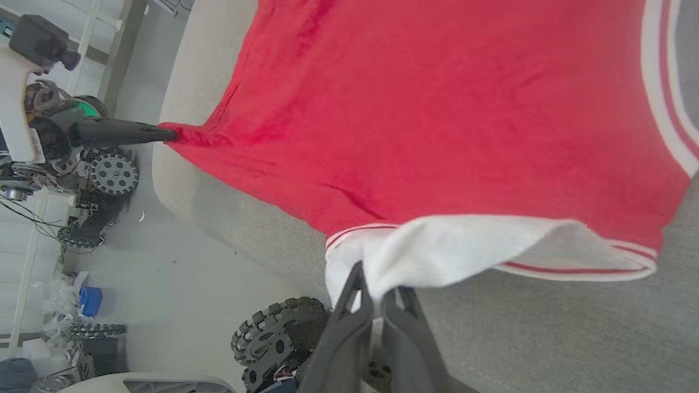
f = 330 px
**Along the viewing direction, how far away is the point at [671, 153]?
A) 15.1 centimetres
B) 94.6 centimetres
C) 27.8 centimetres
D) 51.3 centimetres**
A) 15.1 centimetres

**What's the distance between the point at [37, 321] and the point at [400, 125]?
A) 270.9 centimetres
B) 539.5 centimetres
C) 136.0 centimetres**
A) 270.9 centimetres

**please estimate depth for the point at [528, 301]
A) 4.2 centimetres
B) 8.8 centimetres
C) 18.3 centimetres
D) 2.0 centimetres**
C) 18.3 centimetres

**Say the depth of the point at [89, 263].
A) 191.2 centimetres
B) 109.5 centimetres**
A) 191.2 centimetres

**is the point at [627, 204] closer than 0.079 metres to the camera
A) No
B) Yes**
A) No

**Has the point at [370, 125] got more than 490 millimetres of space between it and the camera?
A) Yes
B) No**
B) No

